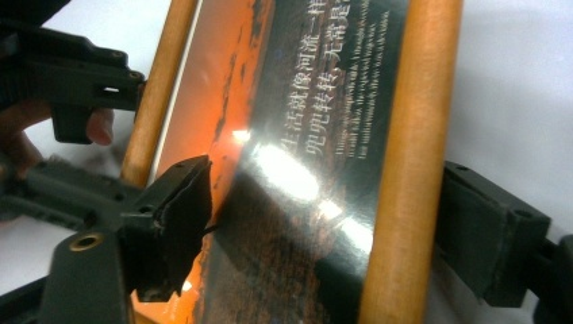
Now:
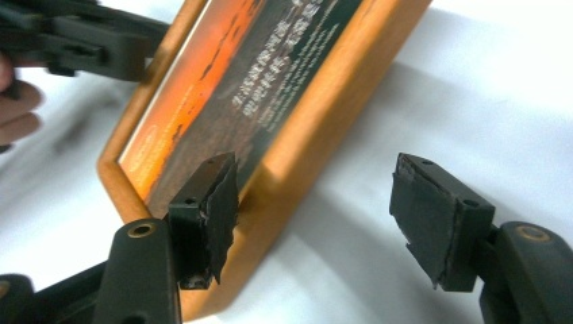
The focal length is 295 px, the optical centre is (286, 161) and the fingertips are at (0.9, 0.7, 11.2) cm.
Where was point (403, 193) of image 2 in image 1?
[217, 292]
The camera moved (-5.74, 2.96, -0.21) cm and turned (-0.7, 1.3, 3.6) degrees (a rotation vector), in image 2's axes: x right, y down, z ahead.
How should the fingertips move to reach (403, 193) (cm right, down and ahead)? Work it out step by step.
In image 1: (217, 292)
Lens distortion: small
With the camera's turn undone = (217, 292) rotated by (0.7, -1.3, -3.6) degrees = (219, 293)
Shift in x = 219 - 403 = -184 px
Pixels from centre = 219 - 286 = -67 px
Depth = (focal length * move right - pixels from centre * move ahead) / shift = (295 * (-5.74) - (-67) * (-0.21)) / (-184) = (-1693.3 - 14.07) / (-184) = -1707.37 / (-184) = 9.3 cm
Right of the camera = (x - centre x) * depth / focal length = (403 - 286) * 9.3 / 295 = 3.7 cm
Down from the camera = (y - centre y) * depth / focal length = (193 - 161) * 9.3 / 295 = 1.0 cm
From the fingertips = (right, down, depth) - fingertips = (3.7, 1.0, 9.3) - (0.9, 0.7, 11.2) = (2.8, 0.3, -1.9) cm
Between the fingers? maybe
